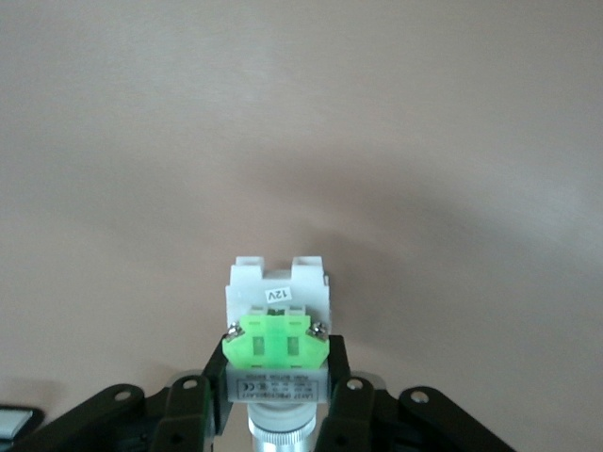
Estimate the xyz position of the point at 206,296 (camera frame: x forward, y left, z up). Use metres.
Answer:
(0.296, 0.079, -0.054)

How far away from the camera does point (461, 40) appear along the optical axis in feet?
0.80

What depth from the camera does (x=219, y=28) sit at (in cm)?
24.7

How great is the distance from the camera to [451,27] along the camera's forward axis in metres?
0.24

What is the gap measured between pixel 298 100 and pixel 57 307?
260mm

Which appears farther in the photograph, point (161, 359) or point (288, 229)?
point (161, 359)

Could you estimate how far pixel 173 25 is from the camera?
247mm

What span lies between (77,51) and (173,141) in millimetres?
88

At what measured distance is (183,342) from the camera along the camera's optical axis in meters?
0.31

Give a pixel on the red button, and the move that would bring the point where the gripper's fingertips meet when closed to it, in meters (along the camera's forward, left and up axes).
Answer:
(277, 347), offset (-0.033, -0.001, 0.020)

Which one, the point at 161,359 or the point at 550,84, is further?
the point at 161,359

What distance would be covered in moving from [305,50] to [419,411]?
0.23 metres

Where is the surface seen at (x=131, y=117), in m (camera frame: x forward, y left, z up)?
(0.263, 0.126, 0.082)

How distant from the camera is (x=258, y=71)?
9.97 inches

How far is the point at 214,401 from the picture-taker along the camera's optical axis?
0.404ft

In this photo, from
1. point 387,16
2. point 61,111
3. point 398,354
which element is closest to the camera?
point 387,16

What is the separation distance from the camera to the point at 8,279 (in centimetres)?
29.8

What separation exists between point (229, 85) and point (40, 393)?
1.040ft
